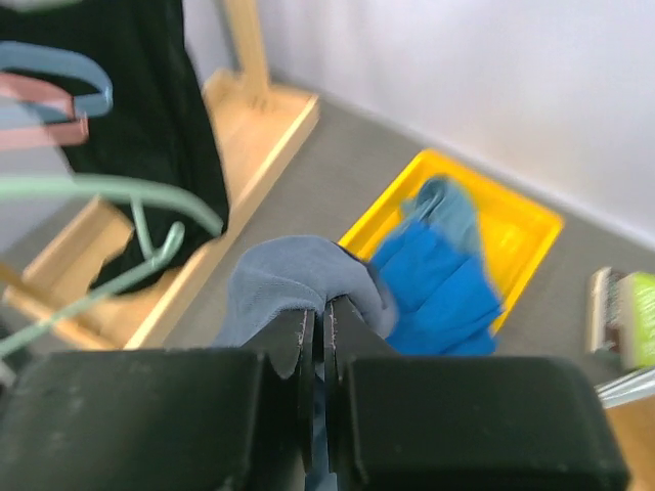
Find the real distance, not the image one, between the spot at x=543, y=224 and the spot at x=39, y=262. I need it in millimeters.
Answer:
773 mm
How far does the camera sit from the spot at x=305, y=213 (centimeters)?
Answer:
69.1 cm
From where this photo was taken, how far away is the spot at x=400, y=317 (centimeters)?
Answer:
48.6 cm
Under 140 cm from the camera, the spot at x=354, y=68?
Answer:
Yes
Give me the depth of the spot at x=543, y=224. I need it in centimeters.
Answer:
60.6 cm
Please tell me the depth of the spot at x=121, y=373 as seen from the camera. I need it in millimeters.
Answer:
34 mm
